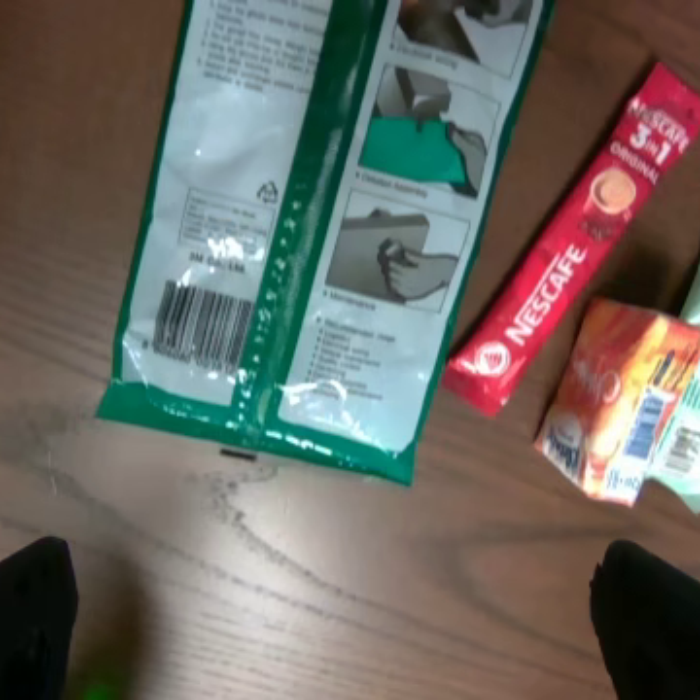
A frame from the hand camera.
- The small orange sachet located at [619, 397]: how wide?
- 4.6 cm
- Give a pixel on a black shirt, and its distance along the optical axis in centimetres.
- black shirt not found
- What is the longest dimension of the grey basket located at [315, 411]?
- no grey basket in view
